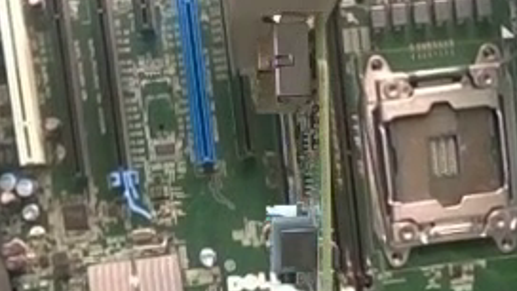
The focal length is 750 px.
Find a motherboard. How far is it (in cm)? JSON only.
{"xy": [134, 175], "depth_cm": 35.7}
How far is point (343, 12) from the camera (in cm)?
36.1
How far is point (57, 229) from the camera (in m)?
0.36
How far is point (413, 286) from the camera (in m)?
0.37
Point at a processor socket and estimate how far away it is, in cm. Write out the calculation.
Pixel: (438, 141)
Endpoints: (433, 71), (452, 240)
Size in the image = sqrt((452 - 433)^2 + (240 - 71)^2) = 170 px
Physical size ≈ 8.2 cm
Depth = focal length * physical size / size in the image = 750 * 8.2 / 170 = 36.2 cm
